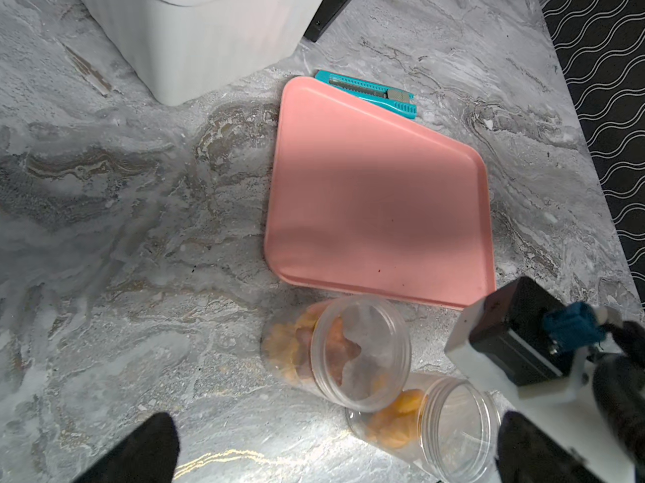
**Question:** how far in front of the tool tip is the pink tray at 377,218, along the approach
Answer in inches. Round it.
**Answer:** Something like 12 in.

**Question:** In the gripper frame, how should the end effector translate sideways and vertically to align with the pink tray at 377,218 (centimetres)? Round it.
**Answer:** It's 4 cm to the right and 6 cm down.

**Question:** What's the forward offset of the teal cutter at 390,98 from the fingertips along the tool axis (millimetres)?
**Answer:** 397 mm forward.

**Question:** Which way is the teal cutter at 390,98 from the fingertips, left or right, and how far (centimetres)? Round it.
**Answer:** Maybe 7 cm to the right.

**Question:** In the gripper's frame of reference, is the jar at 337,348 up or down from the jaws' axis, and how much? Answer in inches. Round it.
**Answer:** The gripper's vertical error to the jar at 337,348, expressed in its own frame, is 2 in down.

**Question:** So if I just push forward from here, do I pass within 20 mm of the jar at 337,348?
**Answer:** No

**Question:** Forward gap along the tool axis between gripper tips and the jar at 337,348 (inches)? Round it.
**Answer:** The jar at 337,348 is 4 in ahead.

